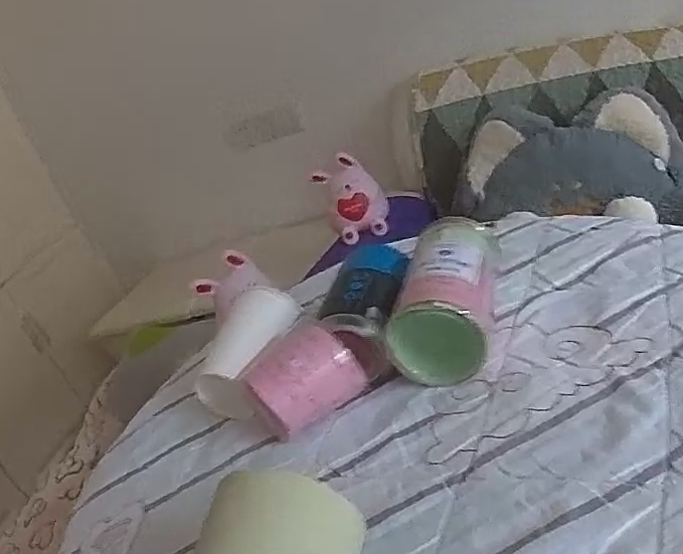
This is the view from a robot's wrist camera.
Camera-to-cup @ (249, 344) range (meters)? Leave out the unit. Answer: 0.47
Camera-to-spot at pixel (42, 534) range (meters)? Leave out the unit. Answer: 1.29
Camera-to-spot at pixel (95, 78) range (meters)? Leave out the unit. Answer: 1.84
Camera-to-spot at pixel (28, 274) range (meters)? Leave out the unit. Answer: 2.03
